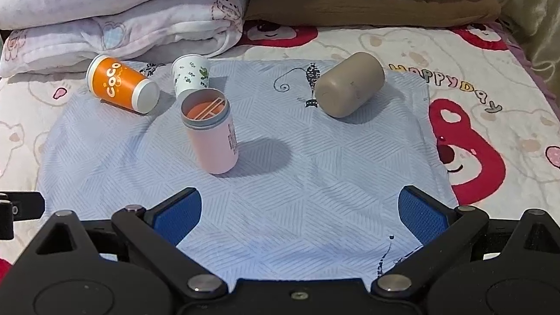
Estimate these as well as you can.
If the photo were flipped horizontally, which side would the orange cup at [112, 82] be on, left or right? Return JSON.
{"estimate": "right"}

To move the orange cup at [112, 82] farther from the middle of the picture, which way would it have to go, left or right? Return JSON.
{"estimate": "left"}

